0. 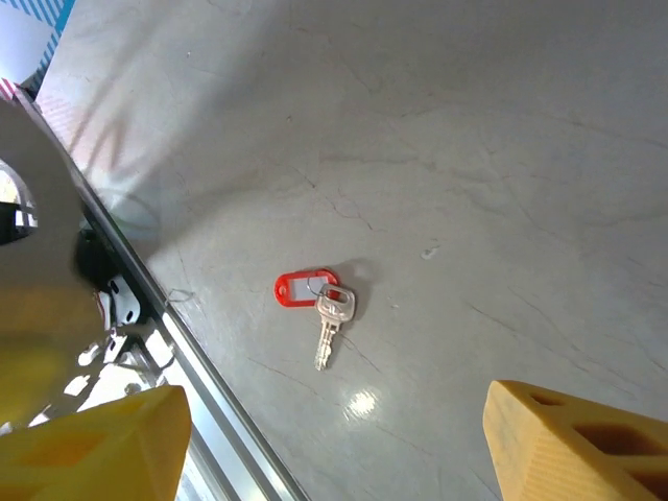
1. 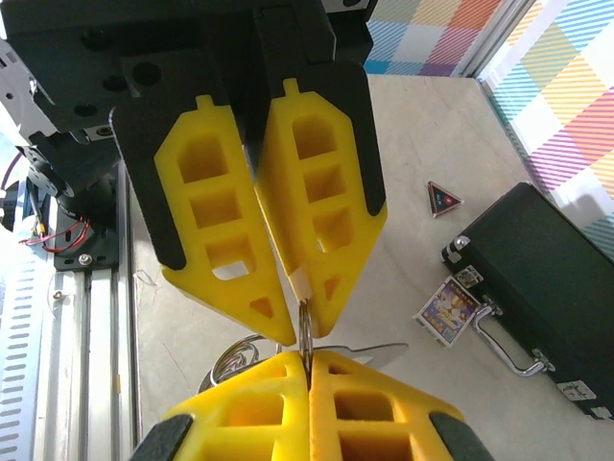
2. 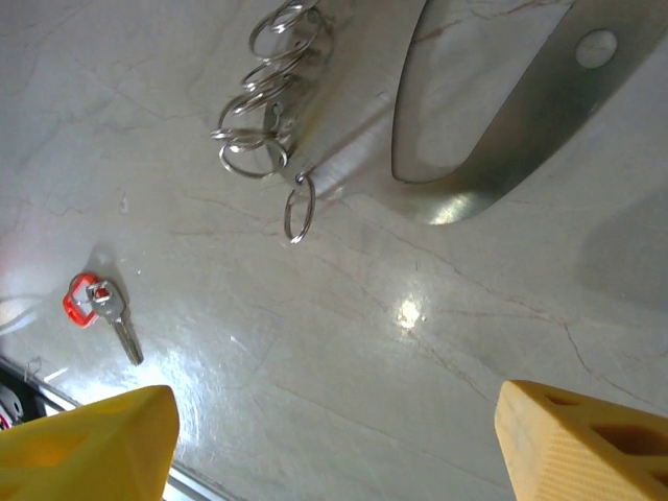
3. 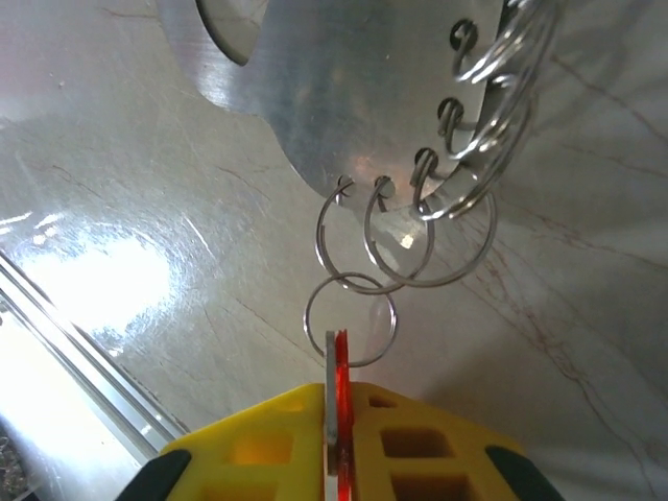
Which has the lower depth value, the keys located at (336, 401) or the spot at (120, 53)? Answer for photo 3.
The keys located at (336, 401).
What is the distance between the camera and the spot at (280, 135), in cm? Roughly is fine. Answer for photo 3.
9 centimeters.
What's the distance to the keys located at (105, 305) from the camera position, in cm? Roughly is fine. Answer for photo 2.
23 centimeters.
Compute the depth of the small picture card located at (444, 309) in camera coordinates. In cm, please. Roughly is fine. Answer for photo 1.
52 centimeters.
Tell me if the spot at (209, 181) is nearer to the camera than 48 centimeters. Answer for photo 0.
Yes.
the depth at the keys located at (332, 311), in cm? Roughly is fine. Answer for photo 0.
25 centimeters.
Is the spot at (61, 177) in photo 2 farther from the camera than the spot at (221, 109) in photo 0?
No.
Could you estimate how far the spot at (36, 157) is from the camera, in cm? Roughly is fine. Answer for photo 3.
17 centimeters.
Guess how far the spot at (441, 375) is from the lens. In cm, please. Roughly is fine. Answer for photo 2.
14 centimeters.
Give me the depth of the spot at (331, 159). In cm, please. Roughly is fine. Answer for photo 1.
9 centimeters.
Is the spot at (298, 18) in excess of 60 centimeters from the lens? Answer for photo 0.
No.
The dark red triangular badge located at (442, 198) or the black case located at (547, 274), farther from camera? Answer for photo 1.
The dark red triangular badge.
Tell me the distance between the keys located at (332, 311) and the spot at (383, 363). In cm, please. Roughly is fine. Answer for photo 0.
4 centimeters.
